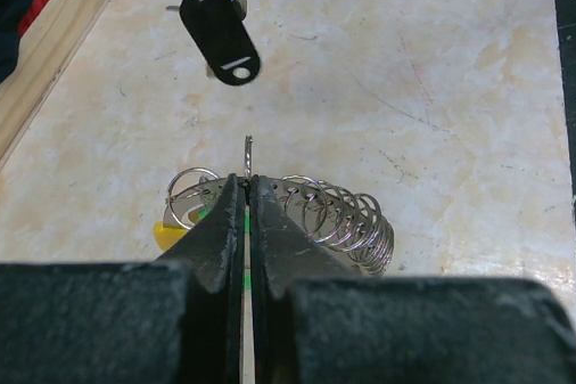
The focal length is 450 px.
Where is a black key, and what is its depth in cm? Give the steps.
Location: (222, 39)
Edge pixels: (199, 46), (242, 24)
Size in pixels = √((242 - 199)² + (46 - 24)²) = 48 px
True size ≈ 2.0 cm
Depth = focal length × true size / size in pixels = 450 × 2.0 / 48 = 18.8 cm
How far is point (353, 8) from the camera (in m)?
0.394
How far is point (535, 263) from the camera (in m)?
0.233
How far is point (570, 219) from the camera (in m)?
0.239
